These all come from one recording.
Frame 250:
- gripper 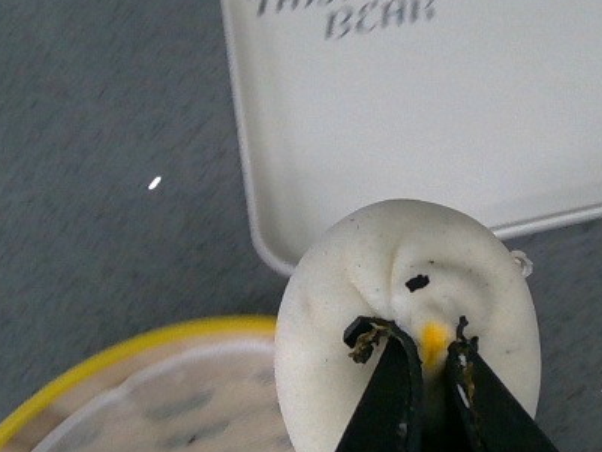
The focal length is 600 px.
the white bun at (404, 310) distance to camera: 0.095 m.
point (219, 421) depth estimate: 0.254 m.
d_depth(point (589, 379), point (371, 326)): 0.176 m.
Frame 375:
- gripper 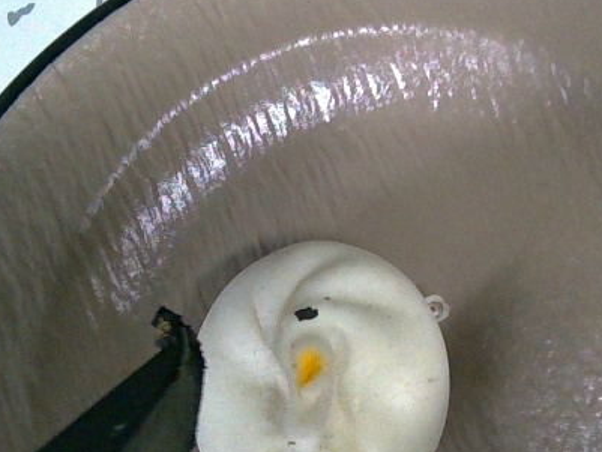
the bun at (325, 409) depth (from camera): 0.118 m.
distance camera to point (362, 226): 0.155 m.
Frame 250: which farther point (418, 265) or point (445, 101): Point (445, 101).
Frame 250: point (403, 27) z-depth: 0.412 m.
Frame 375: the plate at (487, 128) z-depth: 0.156 m.
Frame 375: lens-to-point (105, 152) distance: 0.153 m.
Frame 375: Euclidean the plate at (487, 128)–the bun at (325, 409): 0.086 m.
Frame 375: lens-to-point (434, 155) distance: 0.158 m.
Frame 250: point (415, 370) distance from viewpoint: 0.084 m.
